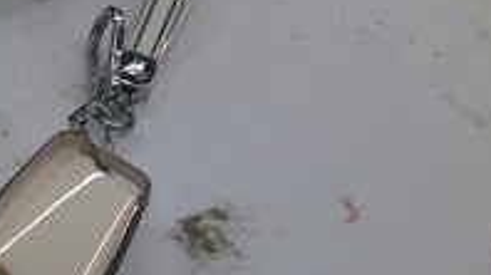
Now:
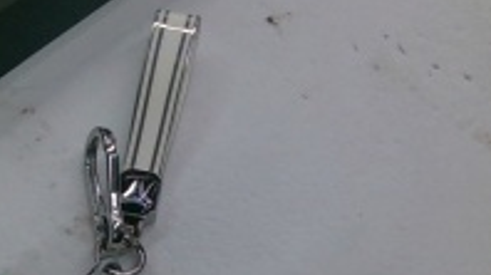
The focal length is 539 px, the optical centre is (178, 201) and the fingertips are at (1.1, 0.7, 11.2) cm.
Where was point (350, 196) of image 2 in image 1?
[328, 116]
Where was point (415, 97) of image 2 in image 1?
[391, 58]
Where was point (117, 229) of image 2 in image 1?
[114, 87]
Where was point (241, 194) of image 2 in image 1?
[229, 95]
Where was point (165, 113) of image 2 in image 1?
[168, 18]
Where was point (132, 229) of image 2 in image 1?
[126, 96]
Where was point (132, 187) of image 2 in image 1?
[132, 63]
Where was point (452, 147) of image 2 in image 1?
[421, 99]
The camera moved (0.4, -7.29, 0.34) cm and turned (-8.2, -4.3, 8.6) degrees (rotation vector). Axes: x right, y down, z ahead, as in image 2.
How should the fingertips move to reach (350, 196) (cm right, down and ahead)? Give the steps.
Same point in image 1: (328, 116)
Lens distortion: small
Without the rotation = (328, 116) rotated by (8.2, 4.3, -8.6) degrees = (358, 5)
Parallax in y = 5 - 196 = -191 px
Pixels from centre = 5 - 201 = -196 px
Depth = (focal length × move down - pixels from centre × move ahead) / parallax = (539 × (-7.29) - (-196) × 0.34) / (-191) = (-3929.31 - (-66.64)) / (-191) = -3862.67 / (-191) = 20.2 cm
Right of the camera = (x - centre x) × depth / focal length = (350 - 178) × 20.2 / 539 = 6.4 cm
Down from the camera = (y - centre y) × depth / focal length = (196 - 201) × 20.2 / 539 = -0.2 cm
From the fingertips = (right, down, depth) - fingertips = (6.4, -0.2, 20.2) - (1.1, 0.7, 11.2) = (5.3, -0.9, 9.0) cm
Between the fingers? no
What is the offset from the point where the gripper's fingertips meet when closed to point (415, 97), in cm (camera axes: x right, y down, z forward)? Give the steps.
Same point in image 1: (391, 58)
Lens distortion: small
Without the rotation = (391, 58) rotated by (8.2, 4.3, -8.6) degrees = (420, -72)
Parallax in y = -72 - 97 = -169 px
Pixels from centre = -72 - 201 = -273 px
Depth = (focal length × move down - pixels from centre × move ahead) / parallax = (539 × (-7.29) - (-273) × 0.34) / (-169) = (-3929.31 - (-92.82)) / (-169) = -3836.49 / (-169) = 22.7 cm
Right of the camera = (x - centre x) × depth / focal length = (415 - 178) × 22.7 / 539 = 10.0 cm
Down from the camera = (y - centre y) × depth / focal length = (97 - 201) × 22.7 / 539 = -4.4 cm
From the fingertips = (right, down, depth) - fingertips = (10.0, -4.4, 22.7) - (1.1, 0.7, 11.2) = (8.9, -5.1, 11.5) cm
Between the fingers? no
